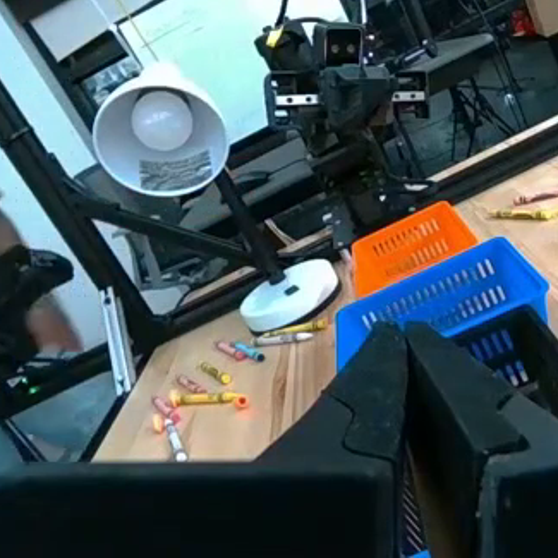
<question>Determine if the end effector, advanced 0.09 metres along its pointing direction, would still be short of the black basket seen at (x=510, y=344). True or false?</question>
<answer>True.</answer>
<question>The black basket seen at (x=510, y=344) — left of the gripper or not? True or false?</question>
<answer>False.</answer>
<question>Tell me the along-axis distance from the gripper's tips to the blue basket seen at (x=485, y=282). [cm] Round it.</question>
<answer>33</answer>
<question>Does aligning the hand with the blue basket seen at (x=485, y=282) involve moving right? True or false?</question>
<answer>True.</answer>
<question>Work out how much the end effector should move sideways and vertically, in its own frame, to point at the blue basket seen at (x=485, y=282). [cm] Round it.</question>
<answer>10 to the right, 13 down</answer>
